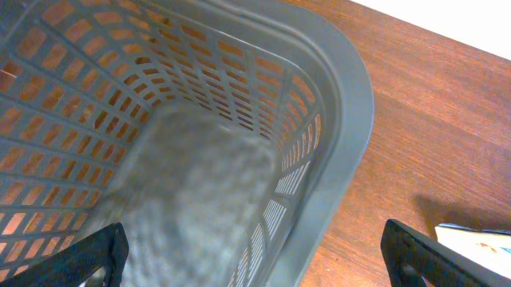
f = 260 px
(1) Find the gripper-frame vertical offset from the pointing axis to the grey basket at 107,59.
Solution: 2.8 cm up.
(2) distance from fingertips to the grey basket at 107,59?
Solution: 30.8 cm.
